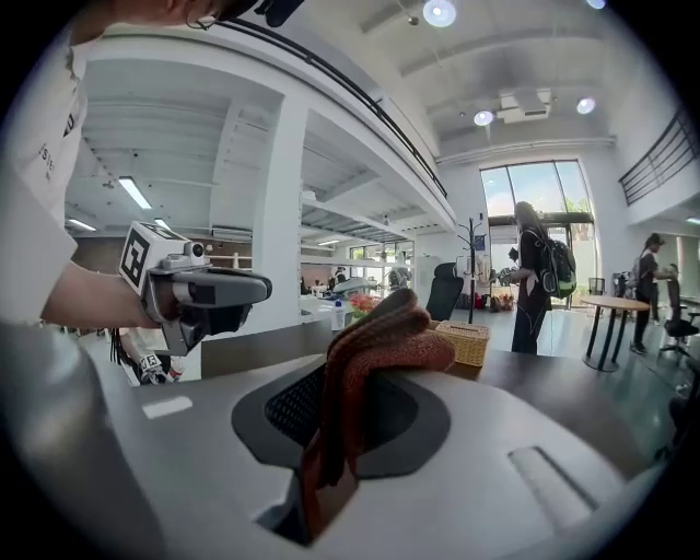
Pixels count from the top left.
1. Depth to point <453, 373>, please. I need it in cm.
40.5 centimeters
2. what is distance of point <338, 128> to the camera
I need it in cm.
131.9 centimeters
3. In this image, which is closer: point <330, 144> or point <483, 372>?
Point <483, 372>
